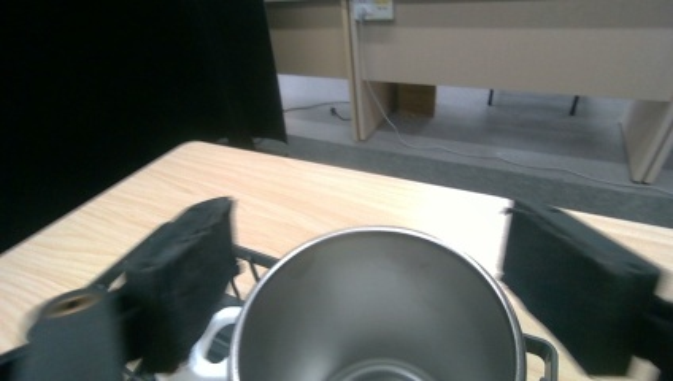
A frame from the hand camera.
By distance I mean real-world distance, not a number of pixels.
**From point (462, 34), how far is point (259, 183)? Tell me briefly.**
Somewhere around 125.7 centimetres.

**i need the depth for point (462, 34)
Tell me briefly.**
Point (462, 34) sits about 137.3 centimetres away.

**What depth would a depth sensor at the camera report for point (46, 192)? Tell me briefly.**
About 96.4 centimetres from the camera.

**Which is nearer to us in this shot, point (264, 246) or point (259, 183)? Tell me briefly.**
Point (264, 246) is closest.

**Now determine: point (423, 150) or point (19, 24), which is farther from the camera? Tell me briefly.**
Point (423, 150) is deeper.

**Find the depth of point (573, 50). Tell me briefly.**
That's 123.1 centimetres.

